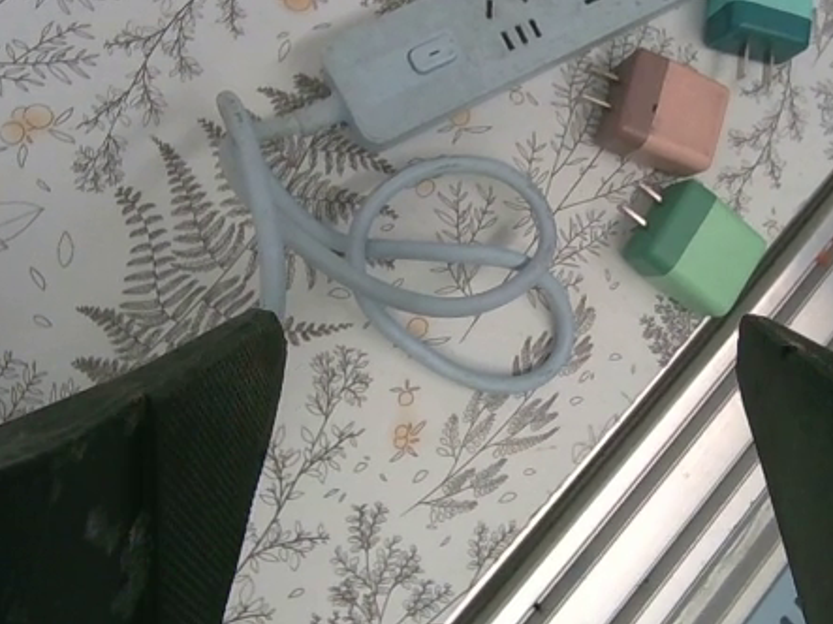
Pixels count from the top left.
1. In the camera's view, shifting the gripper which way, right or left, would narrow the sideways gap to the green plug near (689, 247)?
Right.
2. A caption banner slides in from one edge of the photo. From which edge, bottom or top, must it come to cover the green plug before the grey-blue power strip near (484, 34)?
Bottom.
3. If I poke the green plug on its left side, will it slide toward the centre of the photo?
No.
